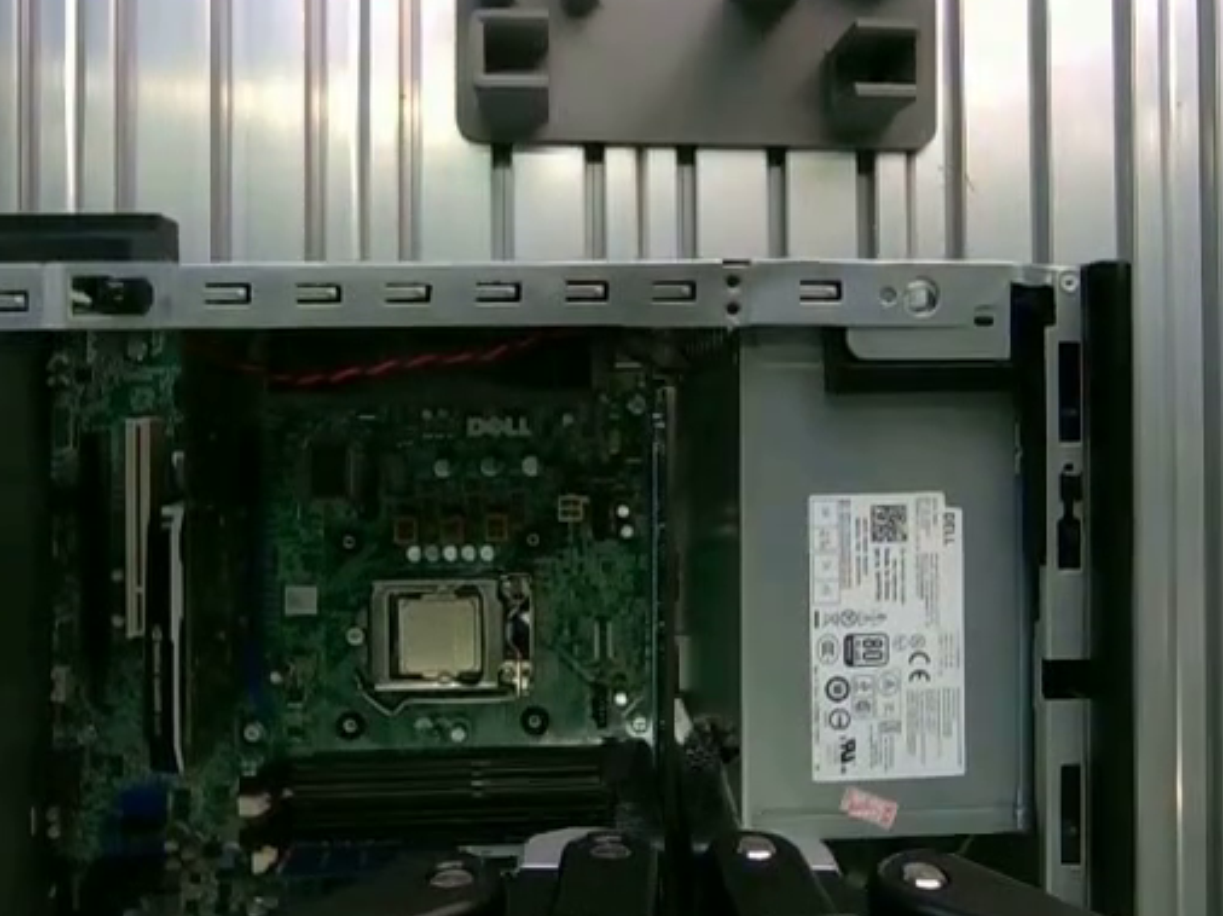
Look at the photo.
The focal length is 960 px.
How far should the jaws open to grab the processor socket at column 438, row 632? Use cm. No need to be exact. Looks like 5 centimeters.
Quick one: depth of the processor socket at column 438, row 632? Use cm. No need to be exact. Roughly 39 centimeters from the viewpoint.
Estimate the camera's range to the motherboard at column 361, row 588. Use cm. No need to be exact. Its depth is about 39 centimeters.
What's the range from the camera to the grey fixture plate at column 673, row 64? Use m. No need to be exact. Maybe 0.41 meters.
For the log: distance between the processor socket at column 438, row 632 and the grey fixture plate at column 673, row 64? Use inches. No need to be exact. I'd say 10 inches.
